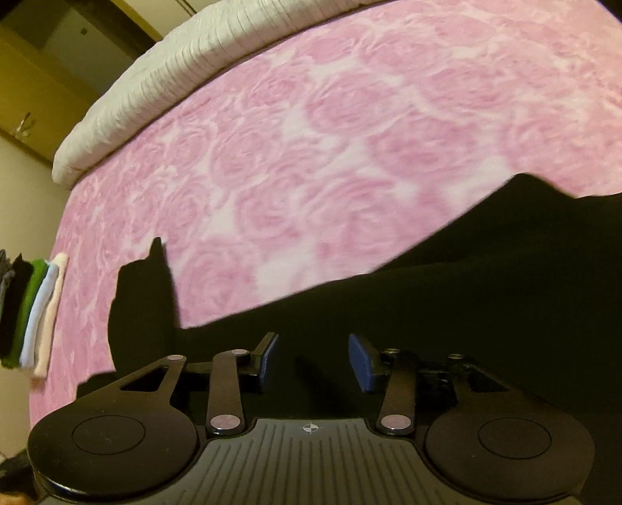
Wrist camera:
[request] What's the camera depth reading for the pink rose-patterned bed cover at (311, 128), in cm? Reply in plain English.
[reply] From the lens, the pink rose-patterned bed cover at (311, 128) is about 29 cm away.
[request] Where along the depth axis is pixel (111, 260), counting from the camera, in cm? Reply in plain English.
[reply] Pixel (111, 260) sits 38 cm from the camera.
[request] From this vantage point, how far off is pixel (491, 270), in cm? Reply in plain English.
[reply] The depth of pixel (491, 270) is 15 cm.
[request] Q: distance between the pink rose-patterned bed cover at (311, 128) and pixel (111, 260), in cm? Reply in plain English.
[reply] Measured point to point, the pink rose-patterned bed cover at (311, 128) and pixel (111, 260) are 36 cm apart.
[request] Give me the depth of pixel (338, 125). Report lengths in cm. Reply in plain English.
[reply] Relative to the camera, pixel (338, 125) sits at a depth of 28 cm.
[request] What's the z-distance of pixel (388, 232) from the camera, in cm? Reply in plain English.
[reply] The estimated depth of pixel (388, 232) from the camera is 21 cm.
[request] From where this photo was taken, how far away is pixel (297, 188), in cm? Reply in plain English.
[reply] The camera sees pixel (297, 188) at a depth of 26 cm.
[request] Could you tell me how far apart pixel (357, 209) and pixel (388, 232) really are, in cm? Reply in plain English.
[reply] The direct distance between pixel (357, 209) and pixel (388, 232) works out to 3 cm.
